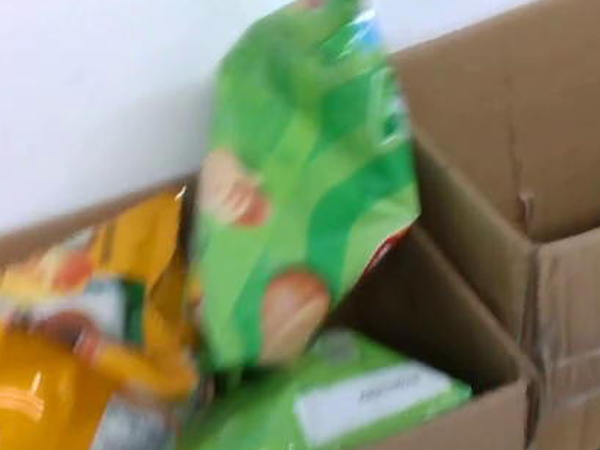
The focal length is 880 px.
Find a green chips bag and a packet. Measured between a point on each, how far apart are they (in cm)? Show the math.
Green chips bag: pixel (308, 186), depth ≈ 36.7 cm
Packet: pixel (351, 393), depth ≈ 34.5 cm
Offset across the image ≈ 8.6 cm
Depth offset = 36.7 - 34.5 = 2.2 cm
Straight-line distance = √(offset across the image² + depth offset²) = √(8.6² + 2.2²) = 8.9 cm
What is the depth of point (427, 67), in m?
0.470
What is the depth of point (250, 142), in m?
0.369
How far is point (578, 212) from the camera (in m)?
0.581
